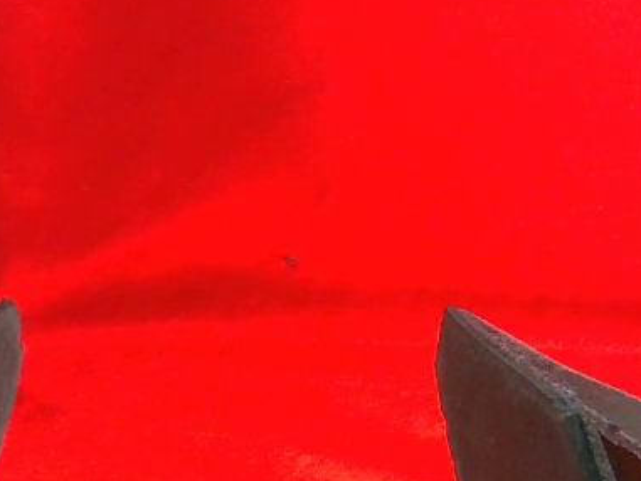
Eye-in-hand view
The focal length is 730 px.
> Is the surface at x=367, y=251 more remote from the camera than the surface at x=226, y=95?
yes
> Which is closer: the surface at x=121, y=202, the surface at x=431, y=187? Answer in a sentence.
Of the surface at x=431, y=187 and the surface at x=121, y=202, the one nearer the lens is the surface at x=121, y=202.
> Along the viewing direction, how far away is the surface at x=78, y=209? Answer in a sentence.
From the viewpoint of this photo, the surface at x=78, y=209 is 0.145 m away.
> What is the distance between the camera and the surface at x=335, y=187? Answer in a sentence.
In this image, the depth of the surface at x=335, y=187 is roughly 0.170 m.
